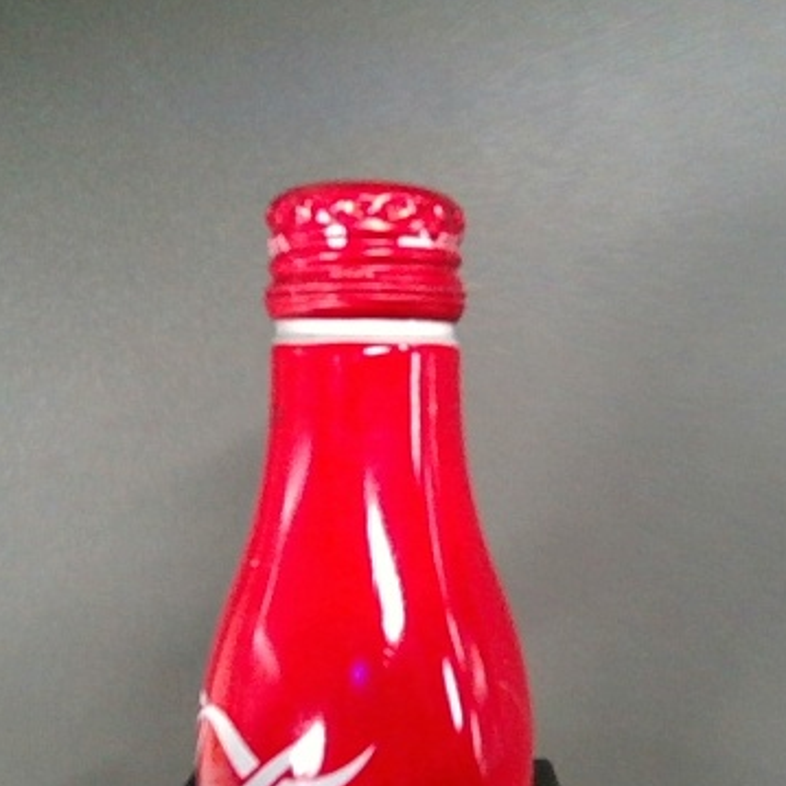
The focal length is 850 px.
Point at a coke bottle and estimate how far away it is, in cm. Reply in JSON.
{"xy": [366, 723], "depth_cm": 10.2}
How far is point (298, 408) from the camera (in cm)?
10.7
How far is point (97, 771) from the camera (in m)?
0.267
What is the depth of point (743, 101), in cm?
24.5
